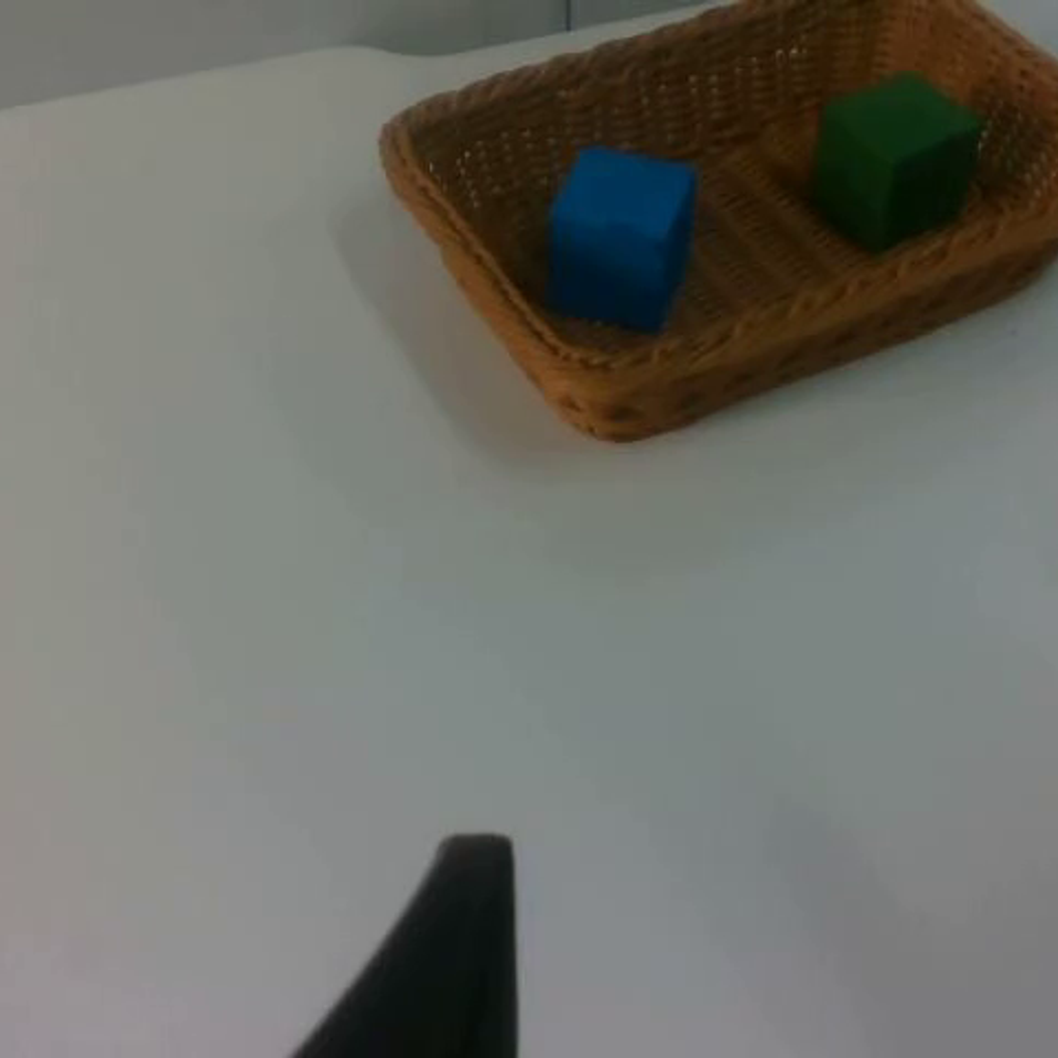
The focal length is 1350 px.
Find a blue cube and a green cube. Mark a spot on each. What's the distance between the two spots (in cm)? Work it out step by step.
Blue cube: at (624, 208), depth ~ 54.5 cm
Green cube: at (893, 166), depth ~ 56.9 cm
Difference in the image plane ~ 11.6 cm
Depth difference = 56.9 - 54.5 = 2.4 cm
Total distance = sqrt(difference in the image plane**2 + depth difference**2) = sqrt(11.6**2 + 2.4**2) = 11.8 cm
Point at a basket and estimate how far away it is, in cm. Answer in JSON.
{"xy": [724, 89], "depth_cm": 64.4}
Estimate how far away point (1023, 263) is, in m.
0.582
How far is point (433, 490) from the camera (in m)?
0.530
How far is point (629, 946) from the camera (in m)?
0.411
